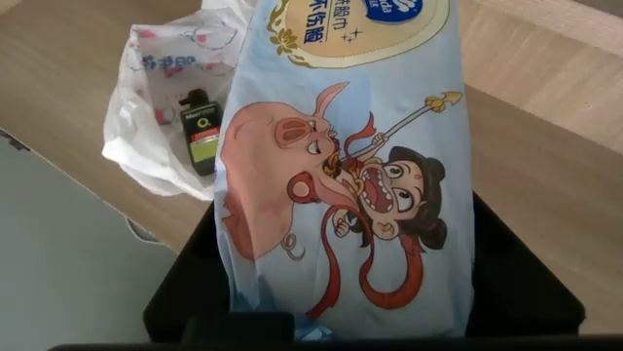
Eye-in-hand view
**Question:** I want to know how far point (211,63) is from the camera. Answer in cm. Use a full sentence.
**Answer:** Relative to the camera, point (211,63) sits at a depth of 53.4 cm.

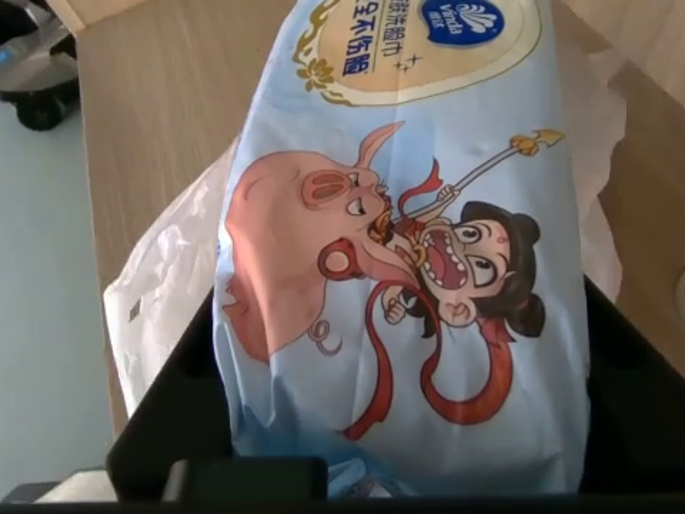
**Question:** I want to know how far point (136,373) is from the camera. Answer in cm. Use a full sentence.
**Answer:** Relative to the camera, point (136,373) sits at a depth of 24.9 cm.

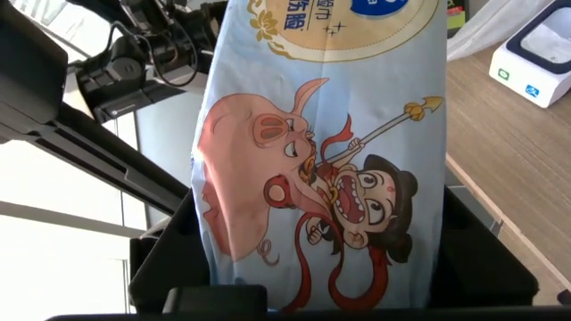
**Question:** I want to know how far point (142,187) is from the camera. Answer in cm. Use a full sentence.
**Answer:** Relative to the camera, point (142,187) sits at a depth of 39.4 cm.

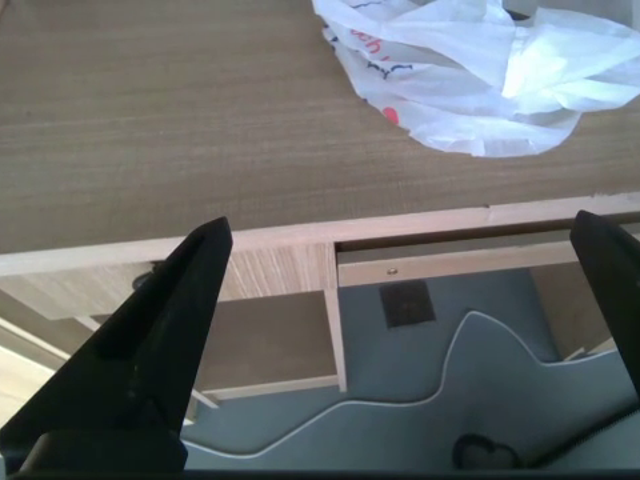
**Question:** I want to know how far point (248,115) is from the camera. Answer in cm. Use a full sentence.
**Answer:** Relative to the camera, point (248,115) sits at a depth of 39.7 cm.

